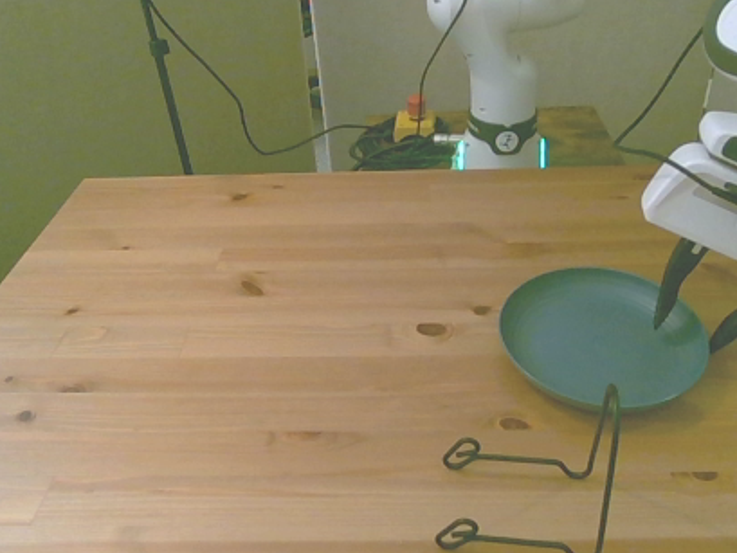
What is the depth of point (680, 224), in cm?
60.9
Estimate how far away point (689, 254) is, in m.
0.625
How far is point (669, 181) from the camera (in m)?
0.592
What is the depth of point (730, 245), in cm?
60.5
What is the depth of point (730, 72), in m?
0.589
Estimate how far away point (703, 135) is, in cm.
57.4
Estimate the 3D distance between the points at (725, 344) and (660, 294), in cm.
7.7
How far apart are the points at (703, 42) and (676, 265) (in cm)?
19.6
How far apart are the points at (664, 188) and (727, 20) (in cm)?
14.5
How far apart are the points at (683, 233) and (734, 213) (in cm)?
4.5
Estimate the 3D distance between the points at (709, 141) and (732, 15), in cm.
10.7
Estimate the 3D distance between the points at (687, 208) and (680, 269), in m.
0.063
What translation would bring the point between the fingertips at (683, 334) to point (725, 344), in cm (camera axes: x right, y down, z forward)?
3.1, 0.7, -1.8
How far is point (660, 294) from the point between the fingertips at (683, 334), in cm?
5.3
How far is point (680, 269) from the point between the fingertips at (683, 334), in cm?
7.6
